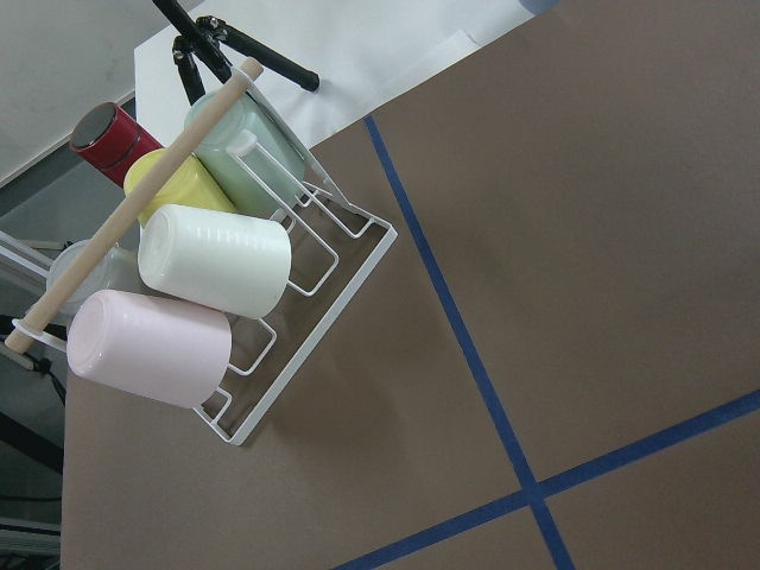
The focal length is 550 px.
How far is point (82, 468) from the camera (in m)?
0.52
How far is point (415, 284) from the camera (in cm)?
45.4
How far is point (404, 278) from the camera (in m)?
0.46
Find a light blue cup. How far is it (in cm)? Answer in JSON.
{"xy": [244, 121], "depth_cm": 39.0}
